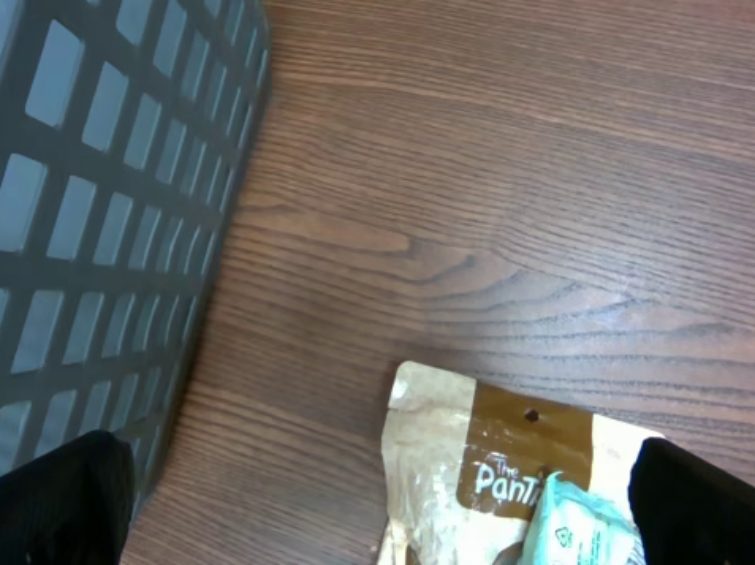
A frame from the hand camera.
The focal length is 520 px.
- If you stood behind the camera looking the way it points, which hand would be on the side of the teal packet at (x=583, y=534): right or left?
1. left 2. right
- 2
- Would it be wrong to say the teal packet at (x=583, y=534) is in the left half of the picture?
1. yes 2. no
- 1
